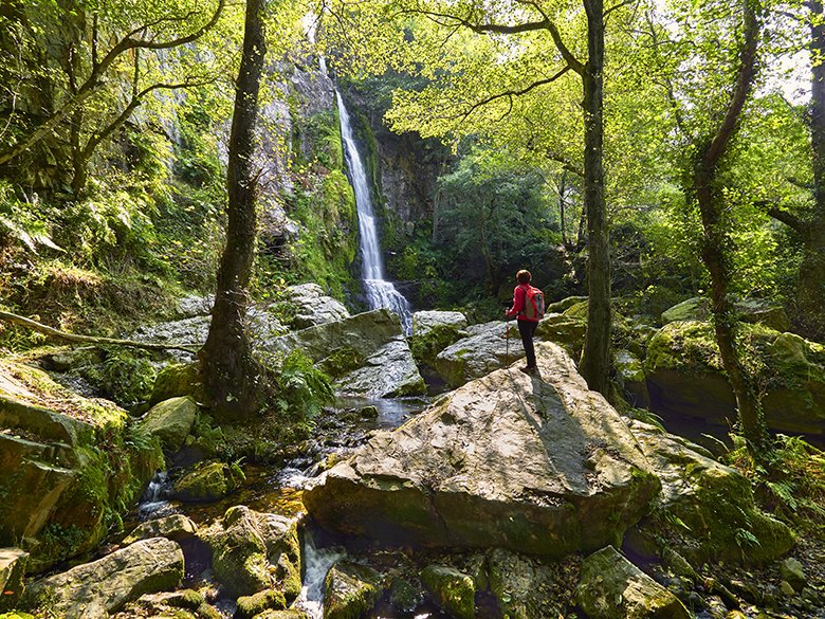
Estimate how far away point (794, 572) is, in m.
3.883
